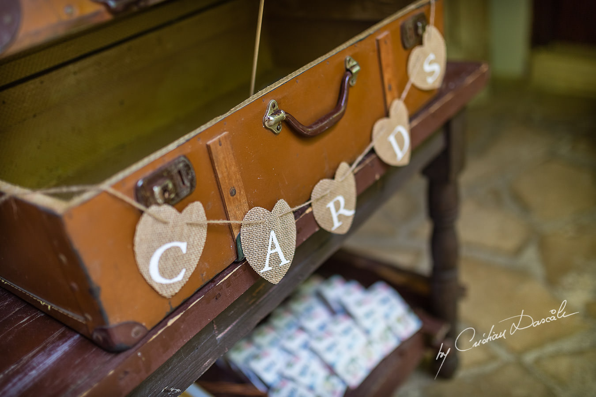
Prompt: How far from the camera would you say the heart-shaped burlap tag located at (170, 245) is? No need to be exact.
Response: About 95 centimetres from the camera.

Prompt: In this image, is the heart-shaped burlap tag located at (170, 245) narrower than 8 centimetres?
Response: no

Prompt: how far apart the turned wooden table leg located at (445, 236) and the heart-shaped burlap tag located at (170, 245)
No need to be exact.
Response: I'd say 91 centimetres.

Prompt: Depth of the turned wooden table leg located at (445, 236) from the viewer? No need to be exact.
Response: Estimated at 172 centimetres.

